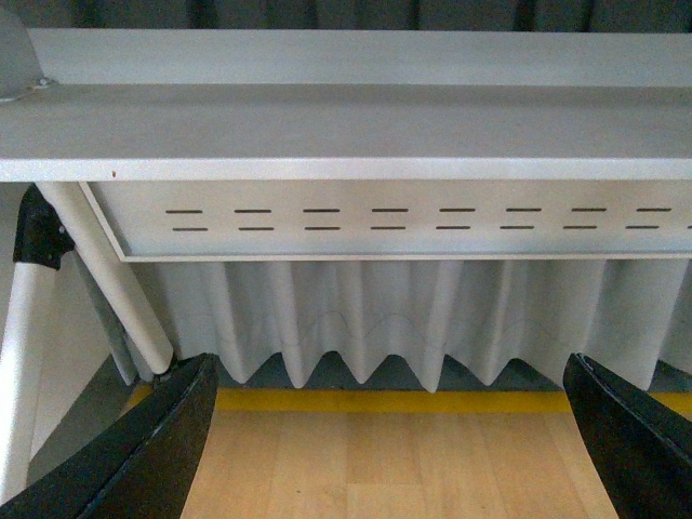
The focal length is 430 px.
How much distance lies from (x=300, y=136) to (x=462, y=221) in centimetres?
24.9

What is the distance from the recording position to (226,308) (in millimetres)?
706

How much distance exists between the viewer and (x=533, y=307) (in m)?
0.77

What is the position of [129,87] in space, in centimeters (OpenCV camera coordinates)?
(-26.9, -22.2, 53.2)

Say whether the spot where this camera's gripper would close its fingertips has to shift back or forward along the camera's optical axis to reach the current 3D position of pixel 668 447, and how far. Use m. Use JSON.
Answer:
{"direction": "back", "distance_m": 0.032}

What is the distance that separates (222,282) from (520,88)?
511mm

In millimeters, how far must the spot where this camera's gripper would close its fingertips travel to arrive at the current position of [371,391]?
741

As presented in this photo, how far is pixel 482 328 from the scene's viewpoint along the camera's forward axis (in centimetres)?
77.9

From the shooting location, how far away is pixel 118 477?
0.06 m

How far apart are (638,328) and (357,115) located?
584 millimetres

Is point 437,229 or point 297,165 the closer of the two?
point 297,165

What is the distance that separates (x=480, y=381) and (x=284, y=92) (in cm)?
60.5

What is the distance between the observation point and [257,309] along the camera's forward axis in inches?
30.59

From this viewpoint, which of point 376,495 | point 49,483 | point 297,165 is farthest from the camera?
point 376,495

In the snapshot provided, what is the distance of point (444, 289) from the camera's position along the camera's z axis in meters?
0.69

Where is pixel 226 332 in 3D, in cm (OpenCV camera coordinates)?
(-20.0, 11.2, 72.6)

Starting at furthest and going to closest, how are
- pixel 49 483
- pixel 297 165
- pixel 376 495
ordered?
pixel 376 495
pixel 297 165
pixel 49 483

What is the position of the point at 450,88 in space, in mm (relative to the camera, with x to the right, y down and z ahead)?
(133, -225, 544)

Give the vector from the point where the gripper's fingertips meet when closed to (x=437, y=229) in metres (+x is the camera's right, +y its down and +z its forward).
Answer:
(0.110, -0.068, 0.459)

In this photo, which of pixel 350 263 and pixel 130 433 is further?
pixel 350 263

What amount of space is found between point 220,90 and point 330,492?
59.2 centimetres

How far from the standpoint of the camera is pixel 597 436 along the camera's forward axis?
8.7 centimetres

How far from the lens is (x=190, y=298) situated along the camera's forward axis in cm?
72.4

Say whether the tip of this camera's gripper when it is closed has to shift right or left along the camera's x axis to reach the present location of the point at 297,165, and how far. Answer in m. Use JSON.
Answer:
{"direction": "left", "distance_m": 0.049}

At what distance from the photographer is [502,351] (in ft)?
2.71

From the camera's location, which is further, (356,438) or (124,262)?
(356,438)

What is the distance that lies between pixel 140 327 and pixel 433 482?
1.668 ft
